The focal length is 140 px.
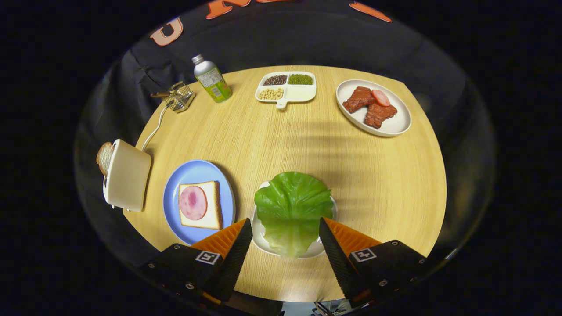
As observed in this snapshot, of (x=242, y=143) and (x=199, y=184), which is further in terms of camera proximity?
(x=242, y=143)

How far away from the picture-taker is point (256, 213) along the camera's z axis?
0.766 feet

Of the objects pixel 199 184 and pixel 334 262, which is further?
pixel 199 184

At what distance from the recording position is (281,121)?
305 mm

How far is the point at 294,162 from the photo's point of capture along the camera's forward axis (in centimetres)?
26.6

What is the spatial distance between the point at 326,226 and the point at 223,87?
1.430 ft

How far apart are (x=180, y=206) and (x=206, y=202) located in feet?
0.255

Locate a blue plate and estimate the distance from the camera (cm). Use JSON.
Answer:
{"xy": [193, 170], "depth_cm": 27.4}

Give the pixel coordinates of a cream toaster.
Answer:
[128,174]

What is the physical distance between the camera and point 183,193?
0.244 metres

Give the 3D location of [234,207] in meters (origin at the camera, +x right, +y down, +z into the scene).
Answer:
(-0.085, 0.085, 0.222)

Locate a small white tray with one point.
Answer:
[263,241]

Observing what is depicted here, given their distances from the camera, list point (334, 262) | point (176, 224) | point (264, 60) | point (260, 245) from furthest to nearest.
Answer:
point (264, 60)
point (176, 224)
point (260, 245)
point (334, 262)

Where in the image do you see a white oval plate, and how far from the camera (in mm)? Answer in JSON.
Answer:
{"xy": [394, 125], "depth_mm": 258}

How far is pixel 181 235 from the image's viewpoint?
0.212 m

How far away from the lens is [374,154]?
0.246m

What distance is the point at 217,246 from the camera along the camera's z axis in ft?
0.275

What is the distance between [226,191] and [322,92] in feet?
1.147

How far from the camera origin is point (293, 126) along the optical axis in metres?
0.296

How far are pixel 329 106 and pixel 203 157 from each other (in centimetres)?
32.5

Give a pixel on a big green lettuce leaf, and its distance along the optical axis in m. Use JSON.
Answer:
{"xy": [293, 210], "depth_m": 0.186}

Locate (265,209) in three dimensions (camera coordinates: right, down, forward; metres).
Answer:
(-0.027, 0.074, 0.193)

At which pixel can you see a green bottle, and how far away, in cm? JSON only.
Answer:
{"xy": [212, 80], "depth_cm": 28.0}
